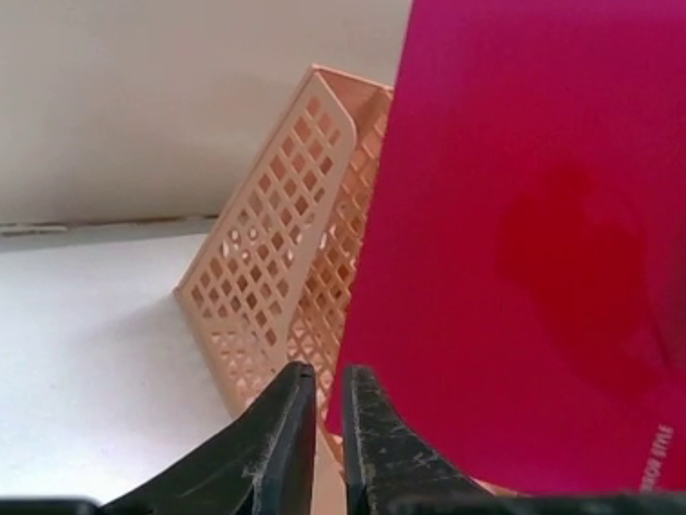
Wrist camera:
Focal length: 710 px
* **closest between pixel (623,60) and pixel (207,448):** pixel (207,448)
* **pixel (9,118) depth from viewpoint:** 58.0 cm
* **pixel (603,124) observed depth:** 41.5 cm
